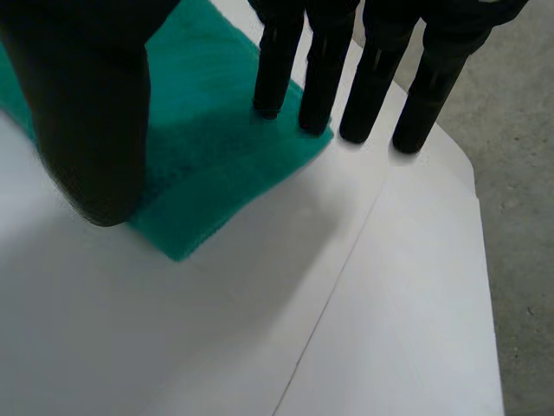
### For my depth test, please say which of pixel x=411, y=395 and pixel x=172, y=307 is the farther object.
pixel x=411, y=395

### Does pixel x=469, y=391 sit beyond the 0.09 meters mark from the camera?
yes

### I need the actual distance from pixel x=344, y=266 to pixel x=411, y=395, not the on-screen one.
0.068 meters

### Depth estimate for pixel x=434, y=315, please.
0.209 meters

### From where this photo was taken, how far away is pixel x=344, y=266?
0.186 meters

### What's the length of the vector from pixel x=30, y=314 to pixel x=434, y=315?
0.206 meters

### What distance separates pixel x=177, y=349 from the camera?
0.115 meters

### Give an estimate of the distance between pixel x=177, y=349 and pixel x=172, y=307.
0.015 meters

